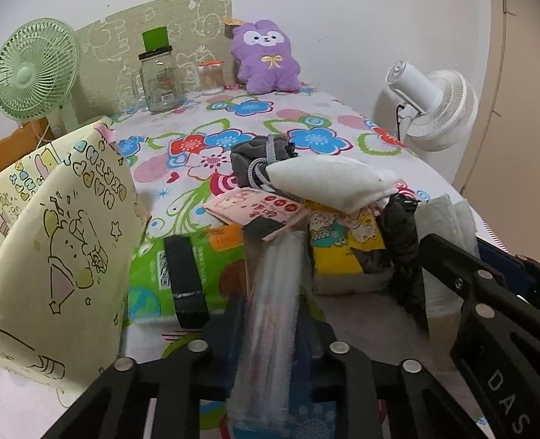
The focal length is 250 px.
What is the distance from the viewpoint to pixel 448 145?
0.518m

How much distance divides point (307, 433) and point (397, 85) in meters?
0.719

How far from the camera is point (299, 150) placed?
10.75 inches

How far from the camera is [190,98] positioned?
1.640ft

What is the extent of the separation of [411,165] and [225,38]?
0.531m

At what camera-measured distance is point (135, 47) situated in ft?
1.397

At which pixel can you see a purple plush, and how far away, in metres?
(267, 59), 0.438 metres

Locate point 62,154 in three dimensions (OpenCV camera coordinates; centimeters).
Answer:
(-15.7, -5.4, 13.2)

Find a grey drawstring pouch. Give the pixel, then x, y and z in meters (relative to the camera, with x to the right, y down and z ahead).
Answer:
(259, 154), at (-0.009, -0.057, 0.210)

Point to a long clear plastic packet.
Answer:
(275,270)

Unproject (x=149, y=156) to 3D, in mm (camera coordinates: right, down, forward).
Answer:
(-161, -88, 294)

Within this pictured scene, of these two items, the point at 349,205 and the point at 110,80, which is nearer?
the point at 349,205

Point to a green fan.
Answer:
[35,71]

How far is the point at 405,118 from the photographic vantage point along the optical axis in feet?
1.919

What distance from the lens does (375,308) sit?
0.437 ft

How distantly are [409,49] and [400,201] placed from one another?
79.5cm

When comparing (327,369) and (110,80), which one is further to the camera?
(110,80)

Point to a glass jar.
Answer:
(158, 79)

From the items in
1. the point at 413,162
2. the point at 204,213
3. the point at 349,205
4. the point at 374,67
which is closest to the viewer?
the point at 349,205

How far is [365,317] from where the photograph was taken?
0.130 m

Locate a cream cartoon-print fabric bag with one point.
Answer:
[45,250]

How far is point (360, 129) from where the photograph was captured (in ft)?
1.063

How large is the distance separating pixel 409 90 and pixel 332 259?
636 mm
